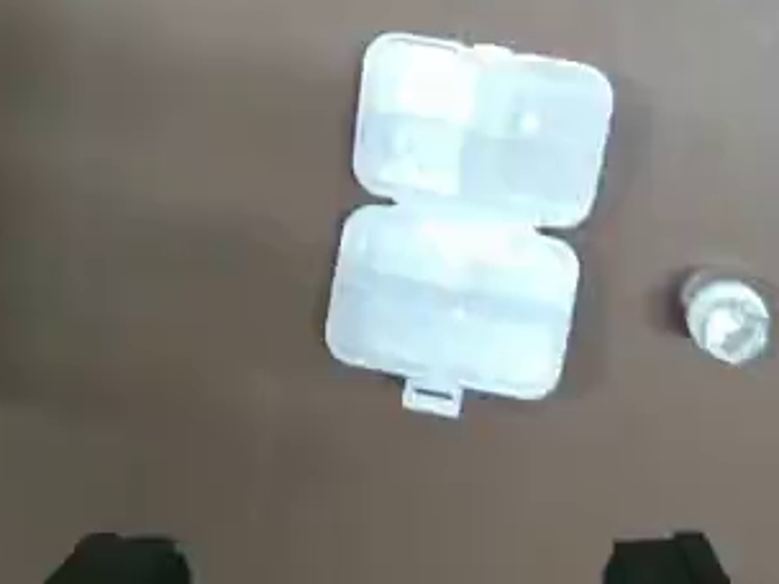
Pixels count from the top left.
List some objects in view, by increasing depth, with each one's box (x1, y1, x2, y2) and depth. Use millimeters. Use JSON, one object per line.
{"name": "small glass vial", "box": [682, 272, 771, 366], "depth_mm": 418}
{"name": "white plastic container", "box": [325, 33, 612, 418], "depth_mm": 460}

